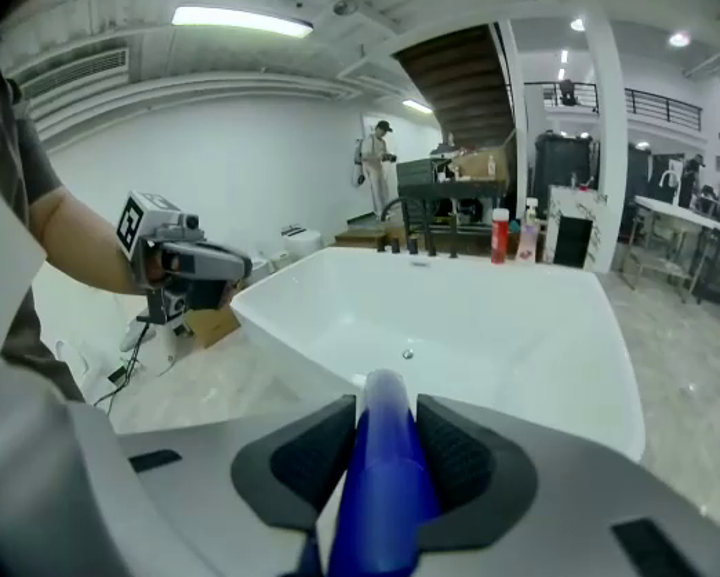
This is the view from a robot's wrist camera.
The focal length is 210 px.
Along the viewing direction, how far away is the tub located at (491, 343)?
A: 80 centimeters
B: 169 centimeters
C: 18 centimeters
D: 38 centimeters
A

Along the viewing direction, how far away is the point at (233, 144)?
A: 216 centimeters
B: 370 centimeters
C: 634 centimeters
A

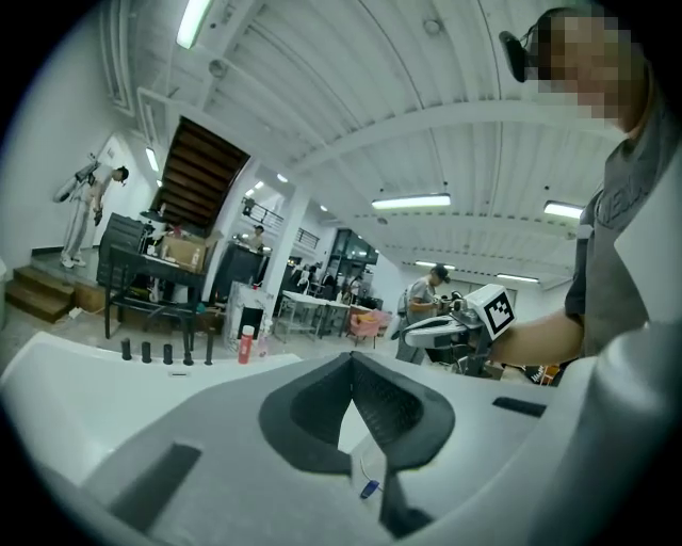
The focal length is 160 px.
Along the viewing direction, how far away is the bottle located at (246, 346)?
A: 73 centimeters
B: 42 centimeters
A

Along the viewing direction, how far away is the point at (425, 233)?
A: 1253 centimeters
B: 549 centimeters
C: 364 centimeters
D: 830 centimeters
C

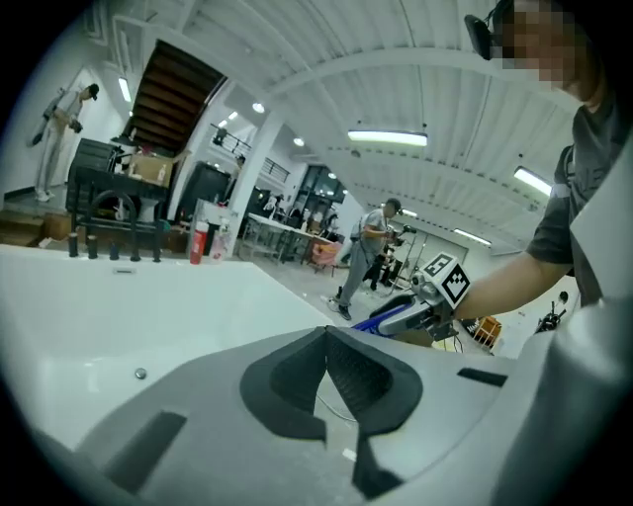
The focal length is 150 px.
Along the viewing direction, how far away is the bottle located at (199, 243)?
A: 60 centimeters
B: 96 centimeters
C: 37 centimeters
A

Along the viewing direction, how far away is the point at (433, 190)?
A: 298 centimeters
B: 165 centimeters
A

